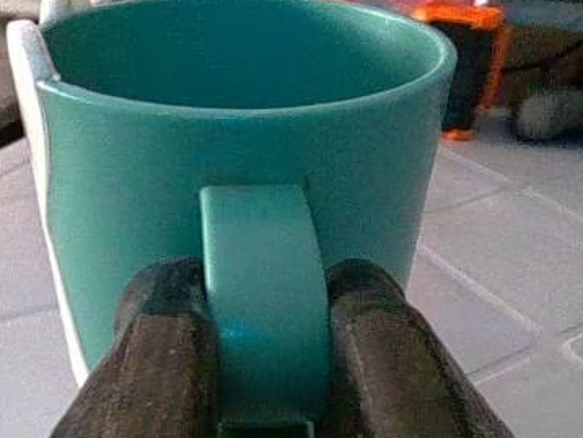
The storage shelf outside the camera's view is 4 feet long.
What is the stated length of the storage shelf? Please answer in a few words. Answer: 4 feet
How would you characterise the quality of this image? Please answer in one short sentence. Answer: The image is grainy and somewhat soft, with a blurred background.
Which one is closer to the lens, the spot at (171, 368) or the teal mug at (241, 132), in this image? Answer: spot at (171, 368)
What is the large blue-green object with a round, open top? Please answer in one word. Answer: Mug
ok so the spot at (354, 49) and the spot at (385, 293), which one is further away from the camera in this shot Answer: spot at (354, 49)
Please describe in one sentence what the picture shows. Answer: Two dark gripper fingers are positioned on either side of the handle of a teal mug, with a pale tiled surface and a blurred black and orange object behind it.
